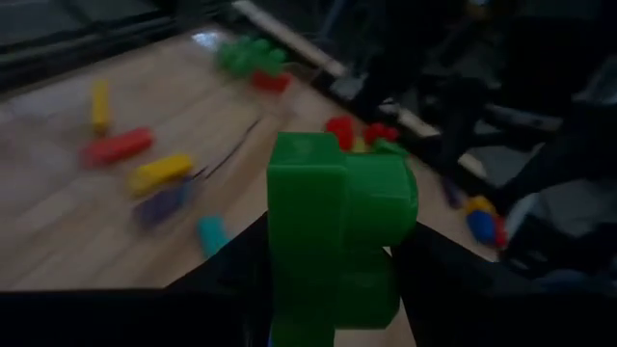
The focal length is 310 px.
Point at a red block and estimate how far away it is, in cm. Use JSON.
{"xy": [110, 149], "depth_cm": 33.7}
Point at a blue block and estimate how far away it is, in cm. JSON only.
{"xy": [210, 229], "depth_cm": 33.7}
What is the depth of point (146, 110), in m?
0.417
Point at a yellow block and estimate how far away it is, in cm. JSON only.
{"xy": [170, 168], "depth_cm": 35.8}
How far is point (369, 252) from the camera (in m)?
0.092
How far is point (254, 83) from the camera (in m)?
0.565
